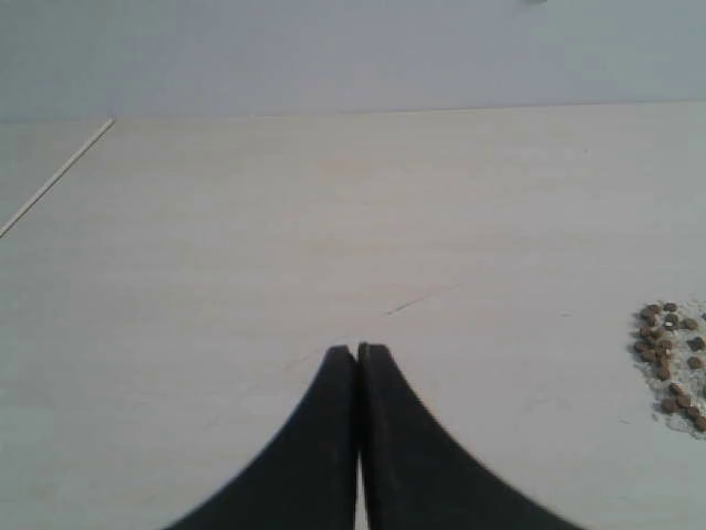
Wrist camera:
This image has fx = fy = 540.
**Work out how far the beans located at (664, 372) is from the camera's viewpoint. Answer in mm. A rough figure will do. Number only.**
323

**Work out how far the point at (253, 430) is from the camera's viewpoint. Answer in mm. A rough figure will do. Number only.**
311

**Work out how far the point at (217, 426) is from the camera's viewpoint. Answer in mm. A rough figure will do. Number only.**
315

**Work out how far the point at (578, 24) is from the camera's viewpoint. Answer in mm. A rough figure will do. Number only.**
598

**Work out how far the point at (322, 294) is from the camera's viewpoint. Answer in mm. A rough figure will do. Number only.**
403

**Work out how far the point at (521, 357) is from the camera's viewpoint. Answer in mm. A rough figure will do. Number only.**
342

